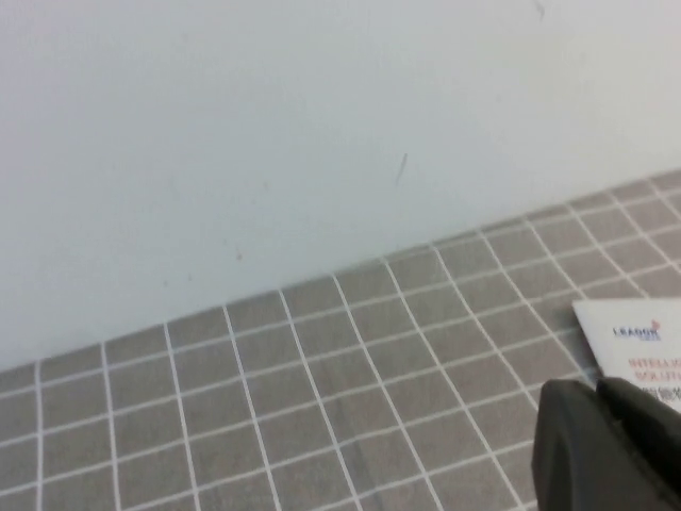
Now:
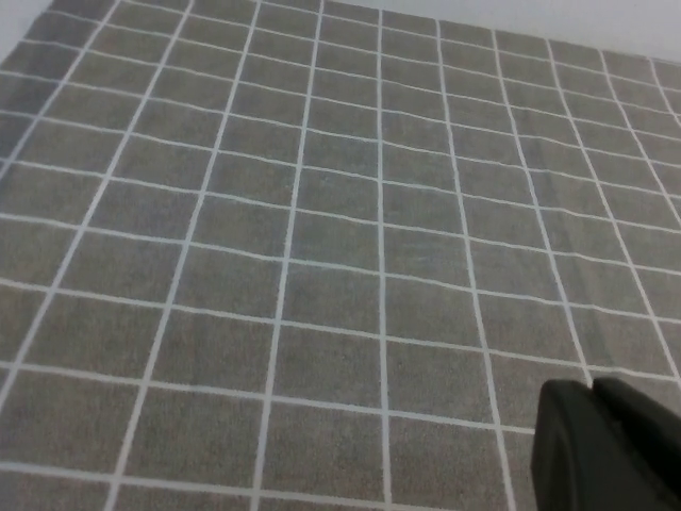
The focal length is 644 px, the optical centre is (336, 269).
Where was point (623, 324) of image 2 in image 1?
out of view
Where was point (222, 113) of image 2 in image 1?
out of view
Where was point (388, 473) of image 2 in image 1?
out of view
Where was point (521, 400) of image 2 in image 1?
out of view
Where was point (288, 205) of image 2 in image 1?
out of view
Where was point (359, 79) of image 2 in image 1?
[147, 452]
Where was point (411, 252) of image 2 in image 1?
out of view
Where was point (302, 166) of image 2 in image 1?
out of view
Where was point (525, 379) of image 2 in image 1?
out of view
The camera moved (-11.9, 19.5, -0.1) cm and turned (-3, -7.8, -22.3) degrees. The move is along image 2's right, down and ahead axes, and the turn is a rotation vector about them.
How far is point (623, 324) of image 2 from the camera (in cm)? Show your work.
Same point in image 1: out of view, so can't triangulate
Depth ≈ 35.0 cm
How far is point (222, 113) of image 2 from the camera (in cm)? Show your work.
Same point in image 1: out of view, so can't triangulate
Depth ≈ 39.8 cm
